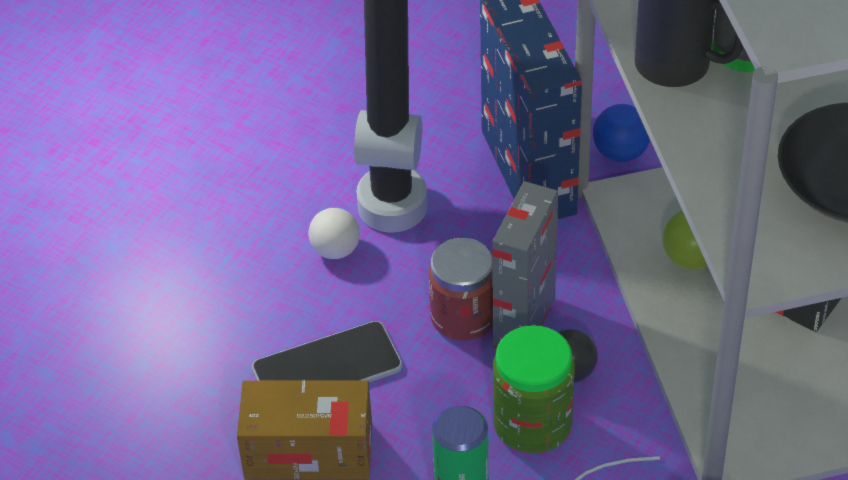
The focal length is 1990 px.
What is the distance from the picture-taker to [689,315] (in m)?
2.127

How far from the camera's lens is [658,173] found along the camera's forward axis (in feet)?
7.436

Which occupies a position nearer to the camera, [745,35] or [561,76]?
[745,35]

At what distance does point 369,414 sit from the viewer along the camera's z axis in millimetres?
2015

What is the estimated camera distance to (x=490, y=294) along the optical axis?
82.20 inches

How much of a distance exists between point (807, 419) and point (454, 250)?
402mm

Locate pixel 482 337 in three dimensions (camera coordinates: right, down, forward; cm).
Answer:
(6.3, 10.4, 213.1)

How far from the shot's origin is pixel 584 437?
2.040 m

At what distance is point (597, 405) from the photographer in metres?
2.067

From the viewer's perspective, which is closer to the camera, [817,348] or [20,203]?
[817,348]

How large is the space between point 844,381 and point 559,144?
39.2 cm

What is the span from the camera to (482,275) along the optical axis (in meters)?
2.063

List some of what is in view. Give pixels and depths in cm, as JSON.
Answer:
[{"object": "ball", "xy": [334, 233], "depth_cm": 217.1}]

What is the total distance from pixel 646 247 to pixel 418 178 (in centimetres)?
26.7

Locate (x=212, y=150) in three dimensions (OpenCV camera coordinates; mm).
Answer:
(-247, -105, 2330)

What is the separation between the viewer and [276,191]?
2283 millimetres

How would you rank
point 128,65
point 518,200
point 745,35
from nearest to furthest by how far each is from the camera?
point 745,35 < point 518,200 < point 128,65

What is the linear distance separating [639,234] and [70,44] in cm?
75.8
